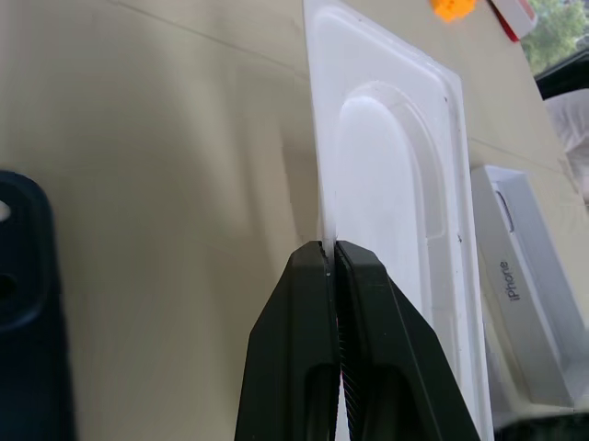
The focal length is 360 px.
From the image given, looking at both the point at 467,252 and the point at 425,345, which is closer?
the point at 425,345

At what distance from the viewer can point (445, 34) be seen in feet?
1.22

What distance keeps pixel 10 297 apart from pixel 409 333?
0.309 ft

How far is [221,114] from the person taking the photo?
153 mm

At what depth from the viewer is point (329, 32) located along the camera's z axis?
0.12 metres

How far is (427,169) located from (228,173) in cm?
8.5

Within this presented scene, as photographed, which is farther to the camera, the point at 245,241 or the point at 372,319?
the point at 245,241

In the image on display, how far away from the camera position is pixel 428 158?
156 mm

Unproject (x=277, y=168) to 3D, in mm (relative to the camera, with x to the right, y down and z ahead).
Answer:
(-7, -23, 160)

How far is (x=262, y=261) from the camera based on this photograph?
0.14m

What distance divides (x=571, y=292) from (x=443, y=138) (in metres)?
0.23

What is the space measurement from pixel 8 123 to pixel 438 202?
154 mm

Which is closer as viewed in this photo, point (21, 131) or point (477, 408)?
point (21, 131)

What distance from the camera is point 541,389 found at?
250mm

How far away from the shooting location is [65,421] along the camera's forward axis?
8.7 cm

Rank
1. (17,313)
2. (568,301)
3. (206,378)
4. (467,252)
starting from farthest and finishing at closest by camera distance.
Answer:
(568,301), (467,252), (206,378), (17,313)

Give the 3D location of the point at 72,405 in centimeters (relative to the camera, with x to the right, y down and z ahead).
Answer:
(-5.6, 4.6, 9.0)

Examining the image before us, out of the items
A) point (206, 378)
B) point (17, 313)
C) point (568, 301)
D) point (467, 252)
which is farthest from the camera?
point (568, 301)

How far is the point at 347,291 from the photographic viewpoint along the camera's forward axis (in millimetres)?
74

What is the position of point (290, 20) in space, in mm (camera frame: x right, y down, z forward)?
(-2, -115, 205)

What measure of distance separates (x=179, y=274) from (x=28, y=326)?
43mm

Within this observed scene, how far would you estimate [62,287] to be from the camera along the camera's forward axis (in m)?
0.10
